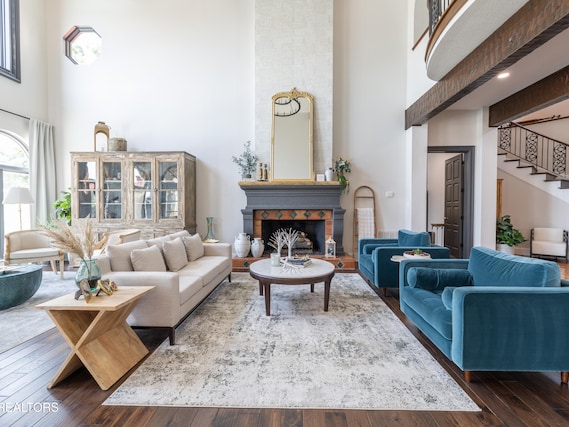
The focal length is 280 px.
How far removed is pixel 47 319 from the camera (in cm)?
304

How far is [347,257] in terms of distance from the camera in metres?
5.27

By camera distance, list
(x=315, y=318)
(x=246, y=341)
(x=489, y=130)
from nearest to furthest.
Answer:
(x=246, y=341)
(x=315, y=318)
(x=489, y=130)

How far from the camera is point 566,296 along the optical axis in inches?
69.8

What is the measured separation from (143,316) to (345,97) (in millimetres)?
5197

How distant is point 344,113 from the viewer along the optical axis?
18.8ft

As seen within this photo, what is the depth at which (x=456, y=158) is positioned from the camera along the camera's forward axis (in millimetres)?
5771

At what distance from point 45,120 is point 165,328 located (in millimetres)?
5988

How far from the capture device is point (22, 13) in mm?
5505

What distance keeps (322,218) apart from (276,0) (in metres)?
4.21

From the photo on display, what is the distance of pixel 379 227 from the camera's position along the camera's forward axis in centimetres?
581

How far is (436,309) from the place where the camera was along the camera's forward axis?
218 cm

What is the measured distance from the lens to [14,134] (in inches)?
210

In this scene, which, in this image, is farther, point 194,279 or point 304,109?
point 304,109

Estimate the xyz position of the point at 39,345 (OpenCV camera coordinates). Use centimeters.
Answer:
(-216, 116, 254)

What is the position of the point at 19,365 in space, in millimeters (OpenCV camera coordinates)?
(-2043, 1172, 2224)

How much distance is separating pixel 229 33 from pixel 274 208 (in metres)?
3.65

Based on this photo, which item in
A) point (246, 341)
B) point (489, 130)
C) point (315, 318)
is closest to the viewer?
point (246, 341)

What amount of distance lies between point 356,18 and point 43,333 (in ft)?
22.6

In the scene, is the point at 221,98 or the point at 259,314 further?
the point at 221,98

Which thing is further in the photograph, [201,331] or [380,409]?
[201,331]

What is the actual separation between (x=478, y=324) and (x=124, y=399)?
7.56 ft

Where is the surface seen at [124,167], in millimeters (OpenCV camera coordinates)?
(-2979, -860, 5347)
